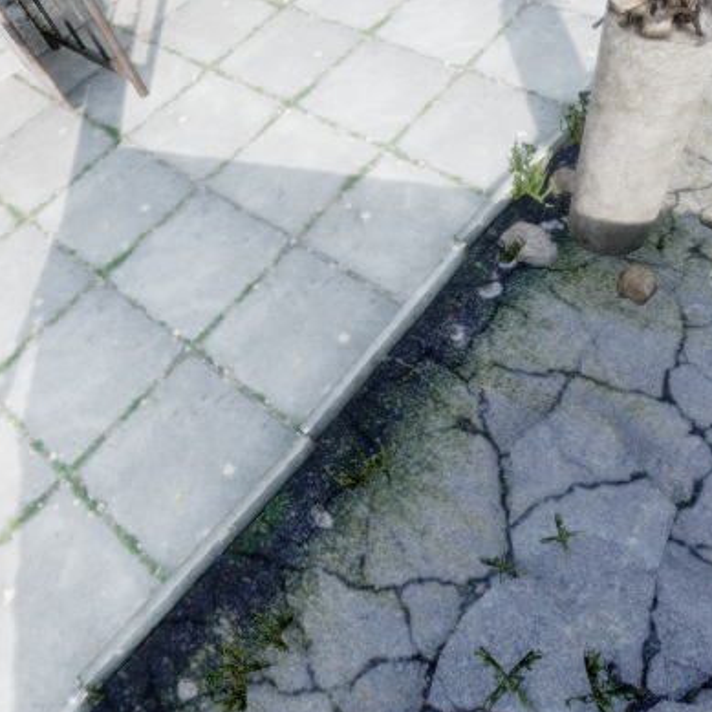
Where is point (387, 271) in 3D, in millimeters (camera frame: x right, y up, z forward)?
(207, 552, 3734)

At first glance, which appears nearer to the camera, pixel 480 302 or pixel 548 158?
pixel 480 302

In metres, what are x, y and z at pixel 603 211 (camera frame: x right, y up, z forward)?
(1.39, 0.82, 3.18)

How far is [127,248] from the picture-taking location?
4257 millimetres

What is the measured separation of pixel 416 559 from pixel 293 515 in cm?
68

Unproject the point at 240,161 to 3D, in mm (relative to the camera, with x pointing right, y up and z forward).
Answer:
(-878, 1503, 4456)

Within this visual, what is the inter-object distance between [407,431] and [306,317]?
1.00 metres

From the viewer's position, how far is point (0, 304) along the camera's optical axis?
4.23 meters

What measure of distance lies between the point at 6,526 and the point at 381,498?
2.13 metres

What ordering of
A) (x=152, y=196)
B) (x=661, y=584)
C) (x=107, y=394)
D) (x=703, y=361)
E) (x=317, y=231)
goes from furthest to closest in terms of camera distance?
(x=152, y=196) → (x=317, y=231) → (x=107, y=394) → (x=703, y=361) → (x=661, y=584)

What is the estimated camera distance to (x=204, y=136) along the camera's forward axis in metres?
4.67

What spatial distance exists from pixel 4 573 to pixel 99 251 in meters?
2.16

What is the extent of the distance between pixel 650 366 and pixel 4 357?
13.2 feet

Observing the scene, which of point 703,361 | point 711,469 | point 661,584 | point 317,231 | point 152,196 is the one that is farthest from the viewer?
point 152,196

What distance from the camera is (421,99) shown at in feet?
14.5

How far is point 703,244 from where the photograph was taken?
339 cm

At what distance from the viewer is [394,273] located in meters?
3.72

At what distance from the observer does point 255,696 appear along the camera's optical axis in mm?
2803

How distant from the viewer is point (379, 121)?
4.38m

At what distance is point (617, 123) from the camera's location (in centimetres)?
268

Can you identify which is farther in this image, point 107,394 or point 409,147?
point 409,147

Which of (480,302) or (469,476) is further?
(480,302)

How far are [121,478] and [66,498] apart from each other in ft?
1.07
